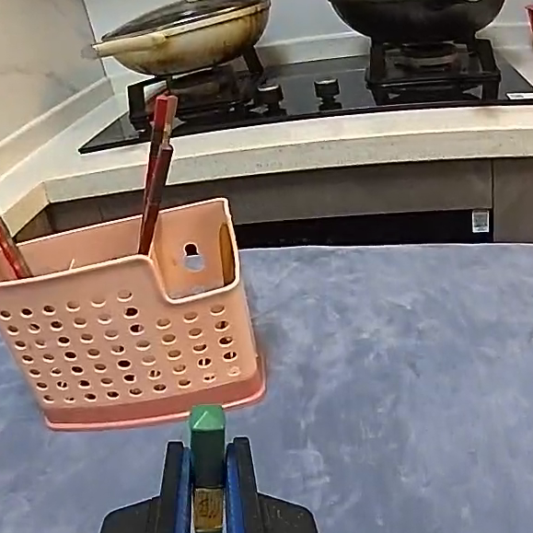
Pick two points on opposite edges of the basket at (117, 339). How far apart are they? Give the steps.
Real size ≈ 16.0 cm
Edge pixels: (97, 224), (143, 423)
Size in the image = √((143 − 97)² + (423 − 224)²) = 204 px
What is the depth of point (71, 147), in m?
1.01
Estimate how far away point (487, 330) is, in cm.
44.0
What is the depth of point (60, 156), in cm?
97.5
